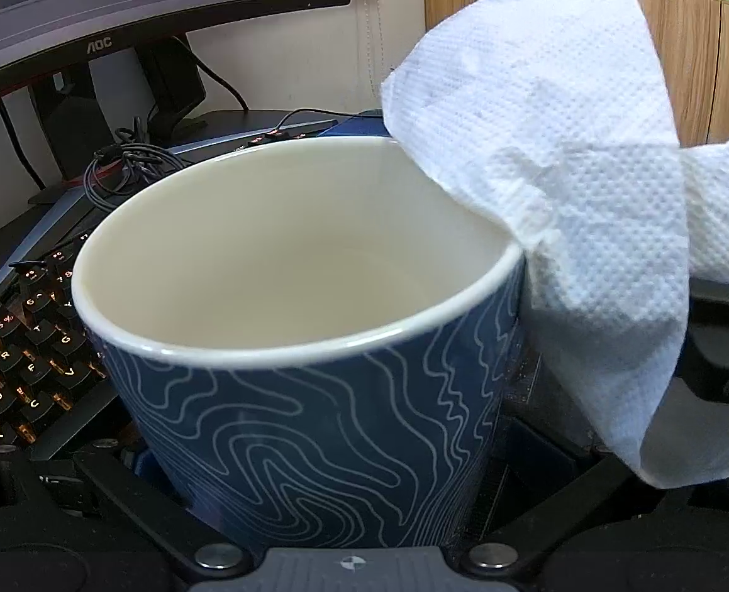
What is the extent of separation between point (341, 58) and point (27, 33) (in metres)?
0.689

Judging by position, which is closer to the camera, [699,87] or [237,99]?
[237,99]

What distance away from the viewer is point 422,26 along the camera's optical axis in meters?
1.125

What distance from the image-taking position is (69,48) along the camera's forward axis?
25.8 centimetres

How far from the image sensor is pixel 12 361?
144 mm

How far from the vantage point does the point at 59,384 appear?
13.9 cm

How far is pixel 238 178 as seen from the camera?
0.113m

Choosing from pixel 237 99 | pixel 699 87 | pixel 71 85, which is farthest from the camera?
pixel 699 87

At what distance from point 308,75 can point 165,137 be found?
36.9 centimetres

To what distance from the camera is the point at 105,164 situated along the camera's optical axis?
0.338 m

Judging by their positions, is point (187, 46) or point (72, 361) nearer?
point (72, 361)

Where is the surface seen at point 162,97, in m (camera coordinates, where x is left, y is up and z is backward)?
(0.231, 0.229, -0.469)

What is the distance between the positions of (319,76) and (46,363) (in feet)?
2.500

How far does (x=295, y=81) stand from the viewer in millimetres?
725

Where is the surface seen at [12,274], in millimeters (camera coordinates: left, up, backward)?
(237, 16, -251)

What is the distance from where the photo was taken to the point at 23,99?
336 millimetres

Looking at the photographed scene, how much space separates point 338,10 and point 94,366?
2.796 feet

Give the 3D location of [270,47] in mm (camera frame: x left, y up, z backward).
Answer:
(147, 388, -648)

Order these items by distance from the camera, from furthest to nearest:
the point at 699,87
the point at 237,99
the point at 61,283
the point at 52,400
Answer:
the point at 699,87
the point at 237,99
the point at 61,283
the point at 52,400

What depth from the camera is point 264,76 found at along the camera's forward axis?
65.7 centimetres

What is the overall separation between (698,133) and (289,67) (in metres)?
1.043

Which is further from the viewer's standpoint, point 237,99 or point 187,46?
point 237,99

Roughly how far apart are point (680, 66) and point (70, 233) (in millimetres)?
1305
